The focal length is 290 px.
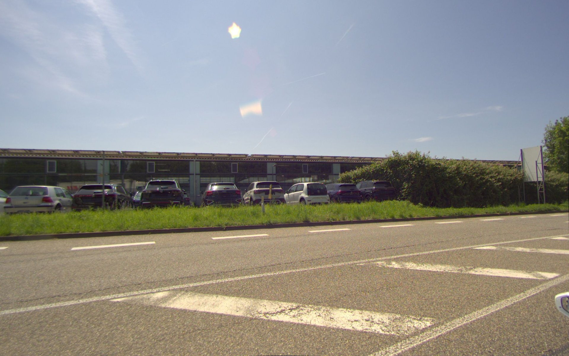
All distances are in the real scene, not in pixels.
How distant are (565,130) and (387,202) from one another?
78.5 ft

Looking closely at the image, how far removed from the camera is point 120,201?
444 inches

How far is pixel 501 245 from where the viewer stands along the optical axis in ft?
22.4

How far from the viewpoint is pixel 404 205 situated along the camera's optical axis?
13561 millimetres

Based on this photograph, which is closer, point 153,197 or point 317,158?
point 153,197

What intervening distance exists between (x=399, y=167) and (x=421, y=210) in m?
5.83

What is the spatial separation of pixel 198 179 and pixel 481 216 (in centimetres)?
2274

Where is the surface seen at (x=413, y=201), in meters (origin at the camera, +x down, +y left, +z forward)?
(1.21, -7.44, 17.10)

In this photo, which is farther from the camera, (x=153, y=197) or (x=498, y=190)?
(x=498, y=190)

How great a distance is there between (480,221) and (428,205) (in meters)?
3.86

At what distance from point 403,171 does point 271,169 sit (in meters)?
15.0

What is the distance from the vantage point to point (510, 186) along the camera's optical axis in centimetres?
2176

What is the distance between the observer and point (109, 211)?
9455 mm

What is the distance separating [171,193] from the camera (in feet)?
42.1

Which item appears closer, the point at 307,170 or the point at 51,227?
the point at 51,227

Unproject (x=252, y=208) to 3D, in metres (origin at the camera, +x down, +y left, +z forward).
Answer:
(1.05, 1.29, 11.21)

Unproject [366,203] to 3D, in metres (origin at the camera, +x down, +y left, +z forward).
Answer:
(1.04, -3.73, 13.60)

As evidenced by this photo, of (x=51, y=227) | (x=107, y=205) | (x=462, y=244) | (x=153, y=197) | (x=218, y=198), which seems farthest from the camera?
(x=218, y=198)

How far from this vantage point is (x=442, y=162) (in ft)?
58.2

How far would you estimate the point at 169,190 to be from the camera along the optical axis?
12.8 m

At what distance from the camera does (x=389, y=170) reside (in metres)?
19.2

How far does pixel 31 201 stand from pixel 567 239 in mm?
18049

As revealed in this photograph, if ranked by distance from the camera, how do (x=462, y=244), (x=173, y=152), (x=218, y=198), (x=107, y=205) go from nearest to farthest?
(x=462, y=244) → (x=107, y=205) → (x=218, y=198) → (x=173, y=152)
